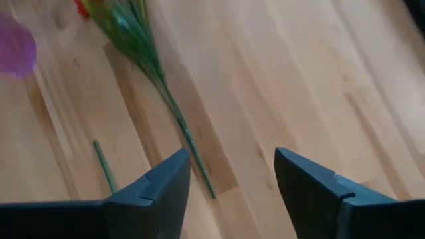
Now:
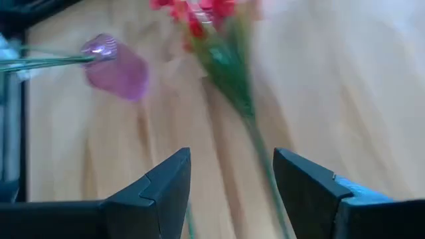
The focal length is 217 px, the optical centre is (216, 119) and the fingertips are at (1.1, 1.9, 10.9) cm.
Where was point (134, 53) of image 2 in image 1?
[11, 19]
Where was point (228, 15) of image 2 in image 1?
out of view
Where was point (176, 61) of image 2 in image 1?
[72, 28]
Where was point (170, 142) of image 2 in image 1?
[79, 114]
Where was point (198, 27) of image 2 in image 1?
out of view
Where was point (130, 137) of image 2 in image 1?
[25, 115]
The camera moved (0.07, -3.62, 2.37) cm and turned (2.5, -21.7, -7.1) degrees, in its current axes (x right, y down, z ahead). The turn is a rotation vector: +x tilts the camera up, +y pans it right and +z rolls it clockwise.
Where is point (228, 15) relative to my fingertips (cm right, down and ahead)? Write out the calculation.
Same point in image 1: out of view, so can't triangulate
Depth by eye ≈ 28.2 cm
Right of the camera = (x - centre x) × depth / focal length = (228 - 216) × 28.2 / 217 = 1.6 cm
Down from the camera = (y - centre y) × depth / focal length = (15 - 119) × 28.2 / 217 = -13.5 cm
From the fingertips = (right, down, depth) - fingertips = (1.6, -13.5, 28.2) - (1.1, 1.9, 10.9) = (0.5, -15.4, 17.3) cm
Between the fingers? no
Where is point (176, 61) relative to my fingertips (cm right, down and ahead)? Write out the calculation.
Same point in image 1: (72, 28)
Lens distortion: small
Corrected for the turn = (72, 28) rotated by (-2.5, 21.7, 7.1) degrees = (181, 41)
Parallax in y = 41 - 61 = -20 px
Pixels from centre = 41 - 119 = -78 px
Depth = (focal length × move down - pixels from centre × move ahead) / parallax = (217 × (-3.62) - (-78) × 2.37) / (-20) = (-785.54 - (-184.86)) / (-20) = -600.68 / (-20) = 30.0 cm
Right of the camera = (x - centre x) × depth / focal length = (176 - 216) × 30.0 / 217 = -5.5 cm
Down from the camera = (y - centre y) × depth / focal length = (61 - 119) × 30.0 / 217 = -8.0 cm
From the fingertips = (right, down, depth) - fingertips = (-5.5, -8.0, 30.0) - (1.1, 1.9, 10.9) = (-6.6, -9.9, 19.1) cm
Between the fingers? no
